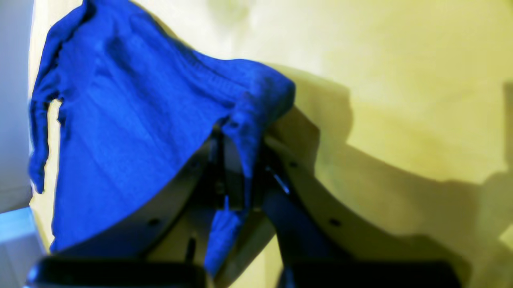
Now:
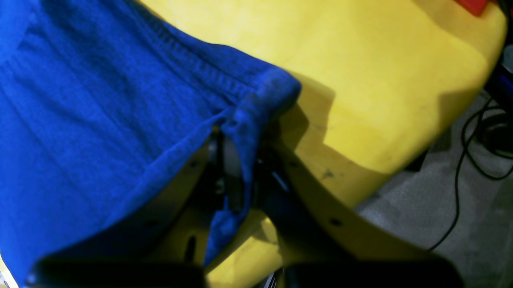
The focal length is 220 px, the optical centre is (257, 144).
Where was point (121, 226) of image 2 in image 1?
on the gripper
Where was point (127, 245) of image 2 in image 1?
on the gripper
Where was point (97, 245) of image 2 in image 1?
on the gripper
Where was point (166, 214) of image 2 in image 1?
on the gripper
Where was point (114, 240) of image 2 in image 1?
on the gripper
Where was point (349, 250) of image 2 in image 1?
on the gripper
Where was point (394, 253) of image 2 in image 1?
on the gripper
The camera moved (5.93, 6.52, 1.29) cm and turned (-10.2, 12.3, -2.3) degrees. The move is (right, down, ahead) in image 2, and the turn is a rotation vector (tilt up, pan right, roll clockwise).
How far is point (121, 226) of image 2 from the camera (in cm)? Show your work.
Same point in image 1: it moves with the camera, so can't triangulate
Depth by eye: about 5.6 cm
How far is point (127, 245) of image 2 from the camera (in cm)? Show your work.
Same point in image 1: it moves with the camera, so can't triangulate
Depth by eye: about 5.0 cm
